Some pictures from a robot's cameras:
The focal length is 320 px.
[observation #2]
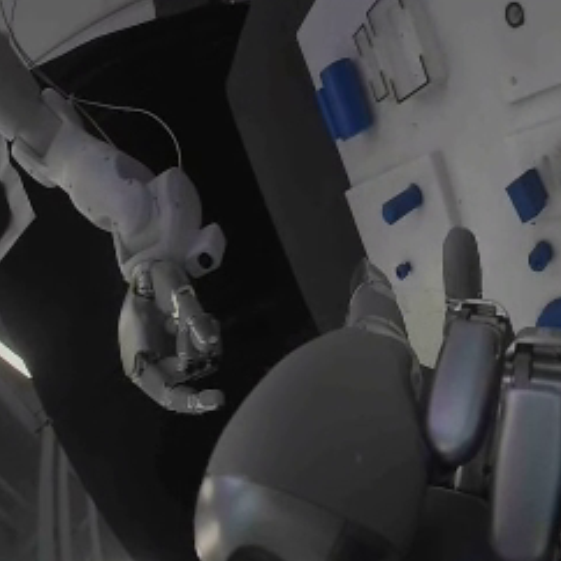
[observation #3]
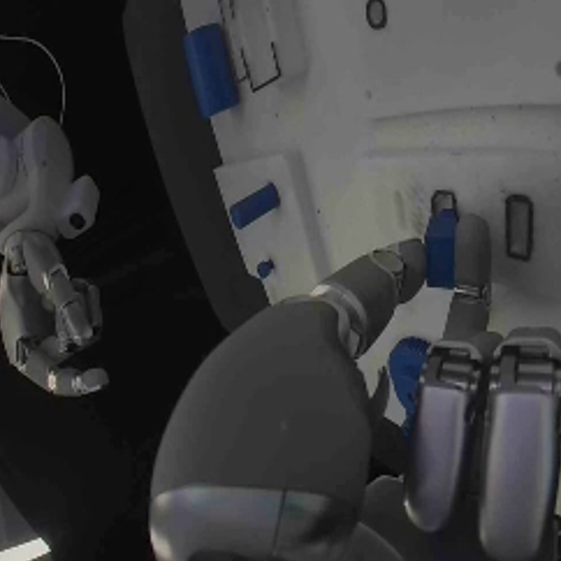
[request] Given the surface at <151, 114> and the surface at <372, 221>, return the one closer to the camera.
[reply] the surface at <372, 221>
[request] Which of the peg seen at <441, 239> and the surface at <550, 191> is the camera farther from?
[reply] the peg seen at <441, 239>
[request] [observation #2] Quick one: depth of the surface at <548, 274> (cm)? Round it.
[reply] approximately 17 centimeters
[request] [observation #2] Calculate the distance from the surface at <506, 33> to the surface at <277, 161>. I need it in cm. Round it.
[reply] approximately 46 centimeters
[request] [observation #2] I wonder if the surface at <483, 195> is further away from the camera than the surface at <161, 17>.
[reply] nope
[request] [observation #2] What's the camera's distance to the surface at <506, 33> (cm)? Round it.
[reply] approximately 13 centimeters
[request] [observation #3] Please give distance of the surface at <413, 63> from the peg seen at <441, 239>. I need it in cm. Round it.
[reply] approximately 6 centimeters
